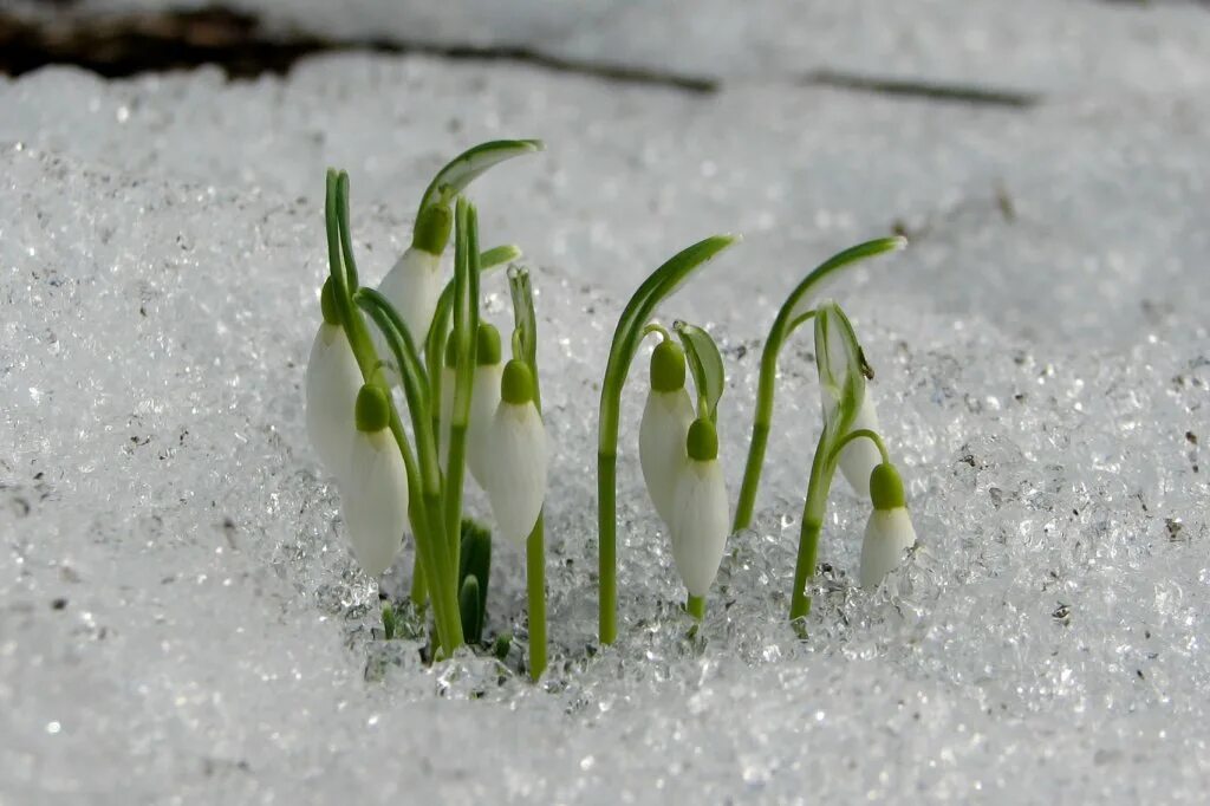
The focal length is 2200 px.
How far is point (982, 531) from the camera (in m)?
0.29
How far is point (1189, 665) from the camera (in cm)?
27.4
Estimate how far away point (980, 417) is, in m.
0.32
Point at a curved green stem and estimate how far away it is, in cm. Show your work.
Location: (538, 535)
Edges: (522, 270), (538, 676)
Size in the image = sqrt((538 - 522)^2 + (676 - 270)^2) = 406 px
Actual size: about 5.0 cm
Depth = focal length * actual size / size in the image = 2200 * 5.0 / 406 = 27.1 cm
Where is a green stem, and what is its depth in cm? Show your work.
Location: (611, 409)
Edges: (600, 638), (676, 253)
Size in the image = sqrt((676 - 600)^2 + (638 - 253)^2) = 392 px
Actual size: about 4.6 cm
Depth = focal length * actual size / size in the image = 2200 * 4.6 / 392 = 25.8 cm
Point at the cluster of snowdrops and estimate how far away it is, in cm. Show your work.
Location: (505, 416)
Edges: (306, 378), (897, 474)
Size in the image = sqrt((897 - 306)^2 + (474 - 378)^2) = 599 px
Actual size: about 7.1 cm
Depth = focal length * actual size / size in the image = 2200 * 7.1 / 599 = 26.1 cm
